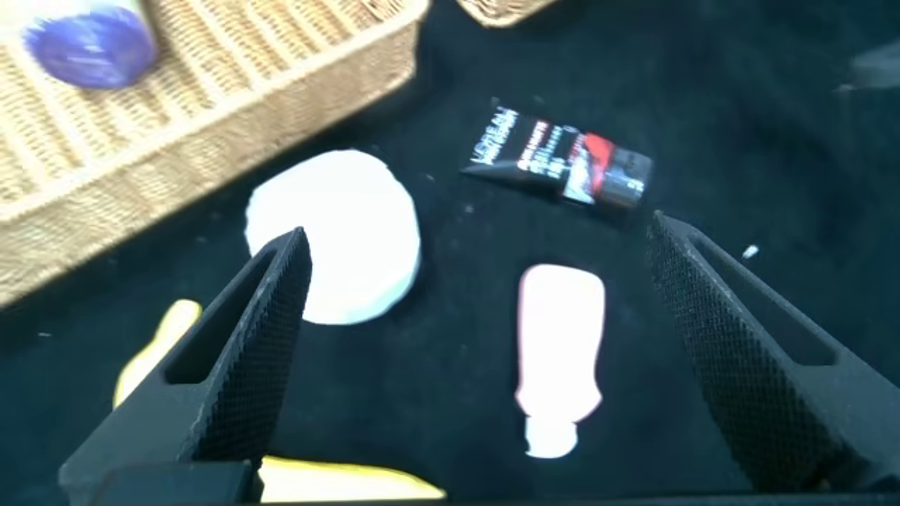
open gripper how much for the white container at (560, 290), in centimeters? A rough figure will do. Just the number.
5
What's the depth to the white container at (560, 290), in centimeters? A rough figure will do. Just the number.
29
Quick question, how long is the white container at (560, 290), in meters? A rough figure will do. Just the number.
0.11
